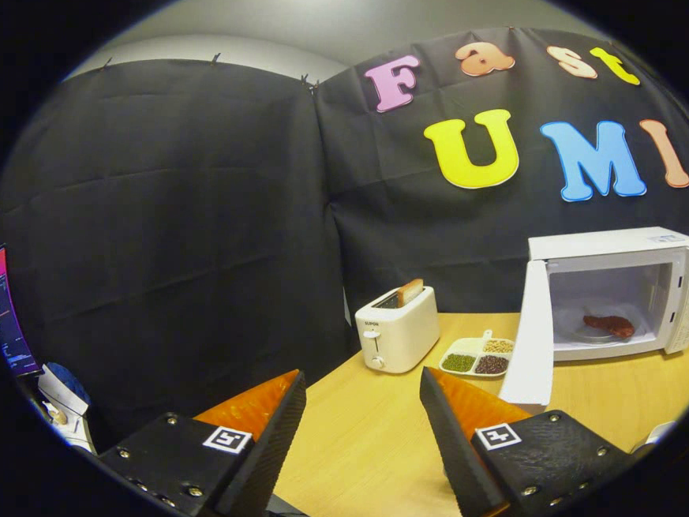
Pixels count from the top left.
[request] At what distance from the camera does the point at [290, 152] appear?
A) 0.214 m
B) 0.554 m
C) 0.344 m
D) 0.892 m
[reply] D)
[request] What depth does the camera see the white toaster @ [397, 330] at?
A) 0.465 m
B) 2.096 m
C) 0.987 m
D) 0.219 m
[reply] A)
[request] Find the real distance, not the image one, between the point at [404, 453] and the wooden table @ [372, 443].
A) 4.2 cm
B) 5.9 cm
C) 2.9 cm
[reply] B)
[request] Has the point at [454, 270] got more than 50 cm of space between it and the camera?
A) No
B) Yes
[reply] B)
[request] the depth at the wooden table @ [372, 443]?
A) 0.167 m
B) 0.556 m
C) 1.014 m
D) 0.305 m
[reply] D)
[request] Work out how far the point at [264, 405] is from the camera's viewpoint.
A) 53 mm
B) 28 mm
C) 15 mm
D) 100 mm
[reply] D)
